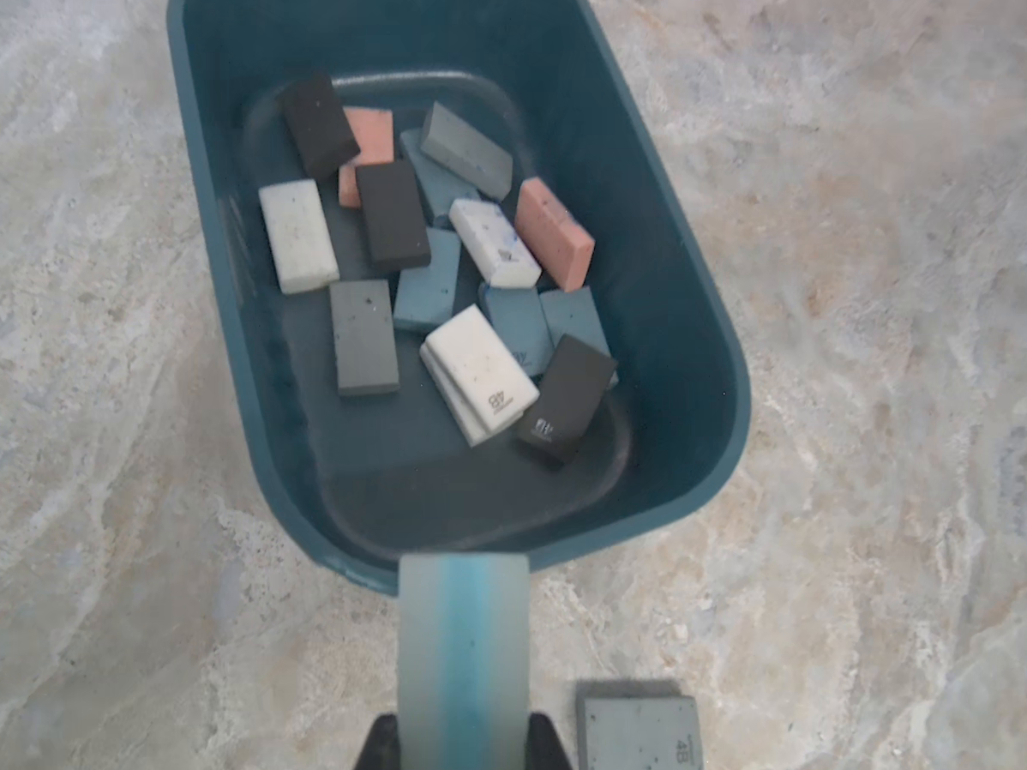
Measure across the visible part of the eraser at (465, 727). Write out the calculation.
Actual size ≈ 1.9 cm
Edge pixels: (399, 727), (527, 727)
Size in the image = 527 − 399 = 128 px
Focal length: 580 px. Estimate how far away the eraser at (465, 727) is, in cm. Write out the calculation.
Depth = focal length × actual size / size in the image = 580 × 1.9 / 128 = 8.6 cm
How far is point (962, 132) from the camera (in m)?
0.362
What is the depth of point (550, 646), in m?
0.222
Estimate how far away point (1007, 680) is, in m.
0.250
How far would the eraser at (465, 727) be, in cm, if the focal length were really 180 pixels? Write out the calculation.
Depth = focal length × actual size / size in the image = 180 × 1.9 / 128 = 2.7 cm
